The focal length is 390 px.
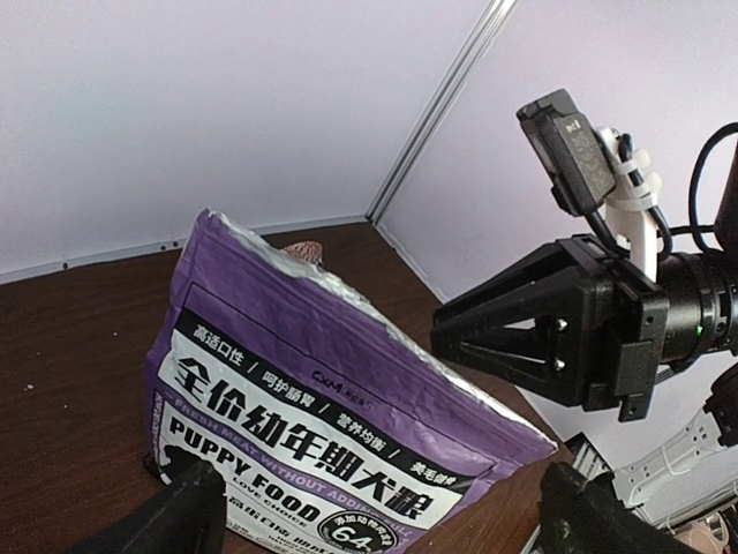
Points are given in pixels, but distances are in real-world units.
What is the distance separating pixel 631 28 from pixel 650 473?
28.52 inches

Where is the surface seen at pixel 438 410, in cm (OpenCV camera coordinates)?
(3.4, 6.9, 21.3)

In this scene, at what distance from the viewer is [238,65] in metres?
0.453

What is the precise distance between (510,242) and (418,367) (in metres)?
0.615

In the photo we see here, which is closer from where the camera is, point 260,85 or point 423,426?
point 423,426

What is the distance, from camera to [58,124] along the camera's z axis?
1.093 ft

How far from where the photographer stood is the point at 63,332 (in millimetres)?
390

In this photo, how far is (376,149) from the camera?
795mm

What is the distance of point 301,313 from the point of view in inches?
8.32

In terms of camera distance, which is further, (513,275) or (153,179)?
(153,179)

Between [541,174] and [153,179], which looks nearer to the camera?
[153,179]

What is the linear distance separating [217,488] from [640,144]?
0.736 meters

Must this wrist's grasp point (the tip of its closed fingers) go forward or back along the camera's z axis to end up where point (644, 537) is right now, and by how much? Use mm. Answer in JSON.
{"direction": "back", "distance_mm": 42}

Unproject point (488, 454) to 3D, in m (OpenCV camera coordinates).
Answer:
(0.067, 0.102, 0.219)

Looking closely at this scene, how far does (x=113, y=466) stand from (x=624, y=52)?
38.10 inches

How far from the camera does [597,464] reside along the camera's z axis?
0.680 meters

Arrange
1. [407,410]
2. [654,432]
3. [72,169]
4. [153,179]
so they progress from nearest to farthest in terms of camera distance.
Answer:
[407,410] → [72,169] → [153,179] → [654,432]

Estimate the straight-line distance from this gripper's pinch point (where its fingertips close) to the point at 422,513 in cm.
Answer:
18.1

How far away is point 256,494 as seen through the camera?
25.9 cm

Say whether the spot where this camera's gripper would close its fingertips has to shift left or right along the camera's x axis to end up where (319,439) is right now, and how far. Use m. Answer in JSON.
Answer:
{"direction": "left", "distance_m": 0.039}

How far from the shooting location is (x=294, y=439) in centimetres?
23.2

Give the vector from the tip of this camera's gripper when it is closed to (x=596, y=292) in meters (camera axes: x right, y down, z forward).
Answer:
(0.089, -0.051, 0.051)

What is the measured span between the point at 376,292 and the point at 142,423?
0.481 m

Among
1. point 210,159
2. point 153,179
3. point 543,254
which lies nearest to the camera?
point 543,254

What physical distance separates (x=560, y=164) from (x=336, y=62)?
53.9 centimetres

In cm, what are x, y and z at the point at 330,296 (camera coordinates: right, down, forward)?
(-2.6, 0.4, 20.6)

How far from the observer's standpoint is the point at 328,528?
25.7cm
